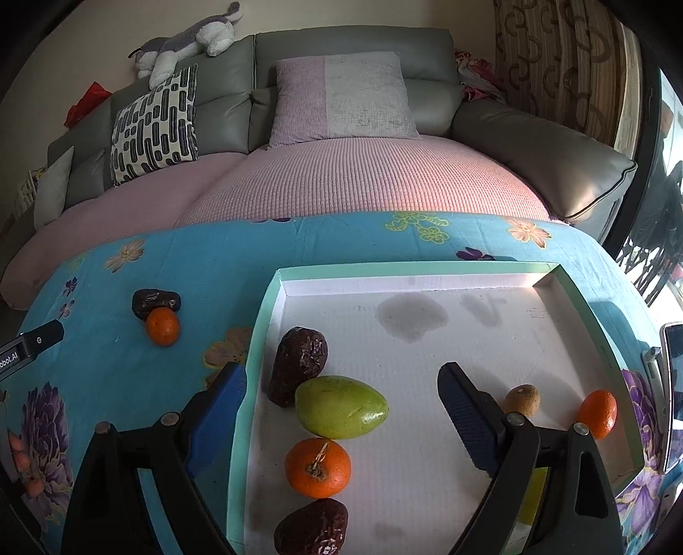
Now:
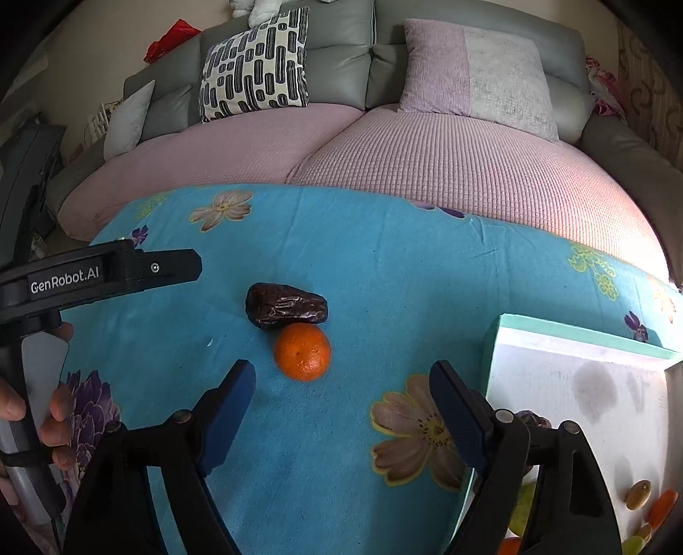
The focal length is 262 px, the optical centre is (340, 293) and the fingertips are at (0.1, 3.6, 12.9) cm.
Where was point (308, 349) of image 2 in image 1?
[163, 320]
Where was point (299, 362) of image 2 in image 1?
[158, 329]
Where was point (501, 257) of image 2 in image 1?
[310, 239]
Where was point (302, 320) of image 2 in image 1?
[161, 306]
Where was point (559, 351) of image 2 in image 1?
[359, 290]
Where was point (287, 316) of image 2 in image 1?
[152, 305]
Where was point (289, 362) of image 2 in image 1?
[153, 331]
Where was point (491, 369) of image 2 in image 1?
[273, 313]
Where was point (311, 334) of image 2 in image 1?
[165, 312]
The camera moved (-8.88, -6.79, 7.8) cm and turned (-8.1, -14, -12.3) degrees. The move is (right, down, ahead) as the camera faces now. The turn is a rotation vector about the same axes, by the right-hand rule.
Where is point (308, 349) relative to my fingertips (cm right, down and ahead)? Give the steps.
Match in image 1: (163, 320)
Lens distortion: large, but it has little effect on this depth
Without the rotation = (163, 320) rotated by (8.1, 14, 12.3) degrees = (246, 254)
Parallax in y = 254 − 349 = -95 px
Pixels from centre = 254 − 293 = -39 px
Depth = (focal length × move down − pixels from centre × move ahead) / parallax = (262 × (-6.79) − (-39) × 7.8) / (-95) = (-1778.98 − (-304.2)) / (-95) = -1474.78 / (-95) = 15.5 cm
Right of the camera = (x − centre x) × depth / focal length = (308 − 340) × 15.5 / 262 = -1.9 cm
Down from the camera = (y − centre y) × depth / focal length = (349 − 293) × 15.5 / 262 = 3.3 cm
From the fingertips = (right, down, depth) − fingertips = (-1.9, 3.3, 15.5) − (0.1, 3.6, 12.9) = (-2.0, -0.3, 2.6) cm
If I closed now, would that point be between the fingertips? no
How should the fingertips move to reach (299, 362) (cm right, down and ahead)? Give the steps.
Match in image 1: (158, 329)
Lens distortion: large, but it has little effect on this depth
Without the rotation = (158, 329) rotated by (8.1, 14, 12.3) degrees = (241, 261)
Parallax in y = 261 − 362 = -101 px
Pixels from centre = 261 − 293 = -32 px
Depth = (focal length × move down − pixels from centre × move ahead) / parallax = (262 × (-6.79) − (-32) × 7.8) / (-101) = (-1778.98 − (-249.6)) / (-101) = -1529.38 / (-101) = 15.1 cm
Right of the camera = (x − centre x) × depth / focal length = (299 − 340) × 15.1 / 262 = -2.4 cm
Down from the camera = (y − centre y) × depth / focal length = (362 − 293) × 15.1 / 262 = 4.0 cm
From the fingertips = (right, down, depth) − fingertips = (-2.4, 4.0, 15.1) − (0.1, 3.6, 12.9) = (-2.5, 0.4, 2.2) cm
If I closed now, would that point be between the fingertips? no
